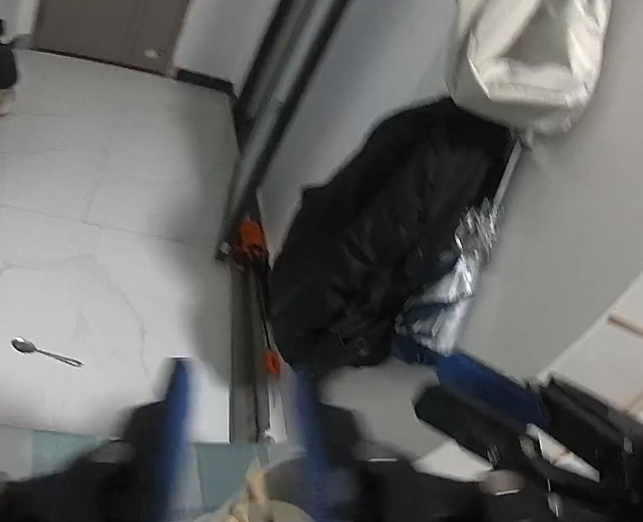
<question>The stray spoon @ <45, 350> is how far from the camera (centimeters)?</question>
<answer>70.6 cm</answer>
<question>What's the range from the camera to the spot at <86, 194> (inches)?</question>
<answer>43.3 in</answer>
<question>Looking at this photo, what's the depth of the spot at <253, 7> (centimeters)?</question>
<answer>193.4 cm</answer>
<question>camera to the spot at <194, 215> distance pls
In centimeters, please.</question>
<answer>127.5 cm</answer>
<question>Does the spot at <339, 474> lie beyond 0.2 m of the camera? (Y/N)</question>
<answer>N</answer>
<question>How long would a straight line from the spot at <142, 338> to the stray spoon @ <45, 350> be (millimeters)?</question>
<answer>226 mm</answer>
